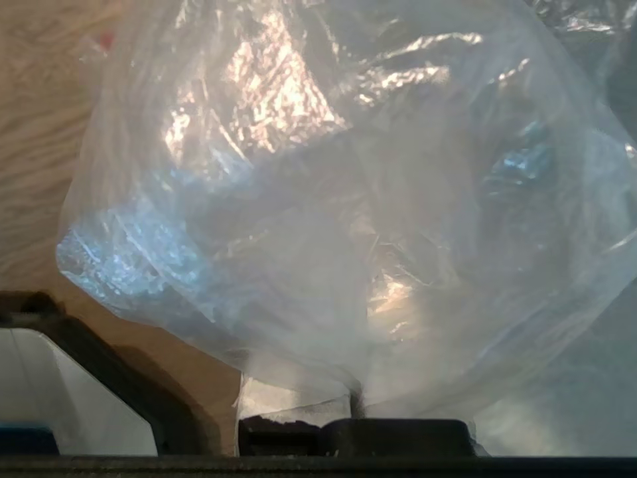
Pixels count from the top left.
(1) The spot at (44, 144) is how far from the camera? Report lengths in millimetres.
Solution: It's about 632 mm away.
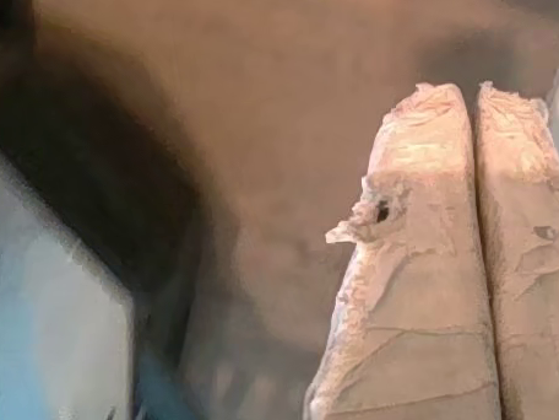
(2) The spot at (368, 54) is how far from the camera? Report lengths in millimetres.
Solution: It's about 623 mm away.
